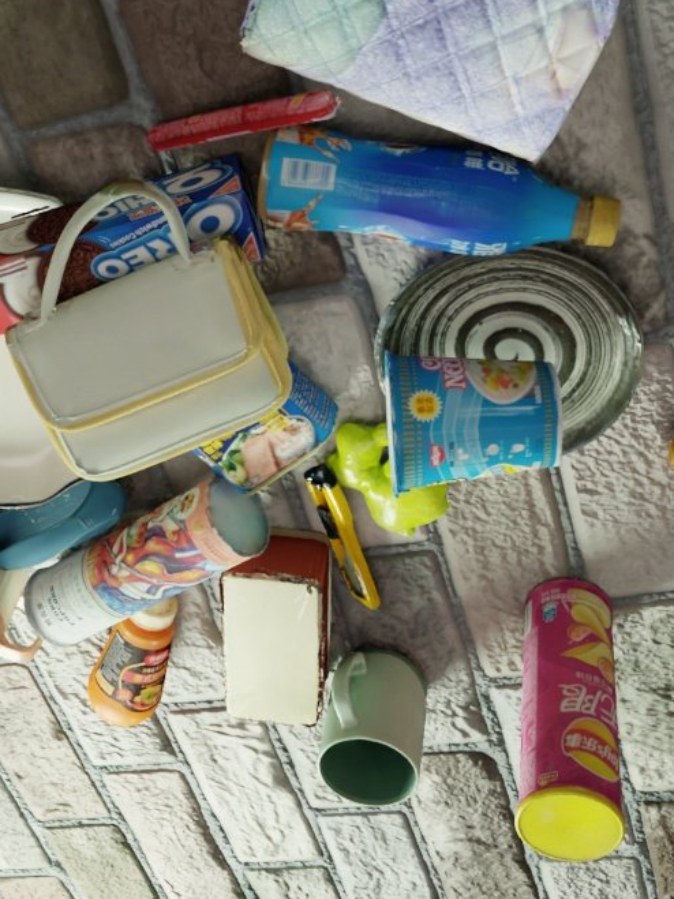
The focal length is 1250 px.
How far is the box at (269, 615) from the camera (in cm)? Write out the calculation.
Edge pixels: (275, 528), (275, 723)
Actual size parallel to the image plane ~ 15.8 cm
Size in the image = 723 - 528 = 195 px
Distance = focal length * actual size / size in the image = 1250 * 15.8 / 195 = 101.3 cm
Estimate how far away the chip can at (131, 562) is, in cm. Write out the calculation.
Edge pixels: (27, 619), (260, 502)
Actual size parallel to the image plane ~ 20.5 cm
Size in the image = sqrt((260 - 27)**2 + (619 - 502)**2) = 261 px
Distance = focal length * actual size / size in the image = 1250 * 20.5 / 261 = 98.2 cm
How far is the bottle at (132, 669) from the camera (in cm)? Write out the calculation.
Edge pixels: (157, 603), (132, 726)
Actual size parallel to the image plane ~ 10.7 cm
Size in the image = sqrt((157 - 132)**2 + (726 - 603)**2) = 126 px
Distance = focal length * actual size / size in the image = 1250 * 10.7 / 126 = 106.2 cm
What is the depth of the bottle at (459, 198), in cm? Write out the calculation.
Edge pixels: (258, 173), (620, 221)
Actual size parallel to the image plane ~ 22.6 cm
Size in the image = sqrt((620 - 258)**2 + (221 - 173)**2) = 365 px
Distance = focal length * actual size / size in the image = 1250 * 22.6 / 365 = 77.4 cm
